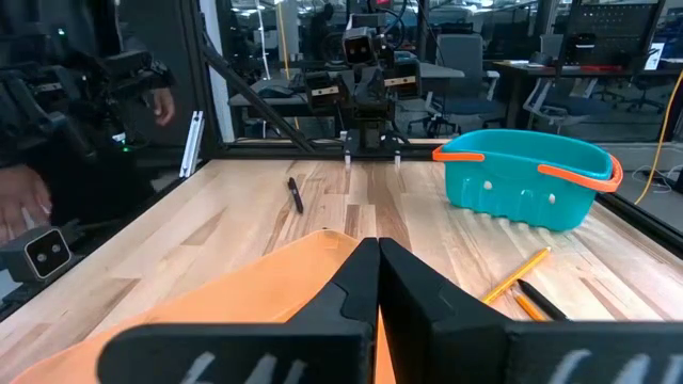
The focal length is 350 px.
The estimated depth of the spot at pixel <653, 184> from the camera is 275.6 centimeters.
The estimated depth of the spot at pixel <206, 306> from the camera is 29.1 centimeters.
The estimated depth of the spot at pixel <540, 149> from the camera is 56.7 centimeters.
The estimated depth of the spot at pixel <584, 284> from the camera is 37.0 centimeters.
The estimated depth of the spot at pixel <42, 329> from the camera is 31.3 centimeters.
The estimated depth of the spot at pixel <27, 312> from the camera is 33.2 centimeters.
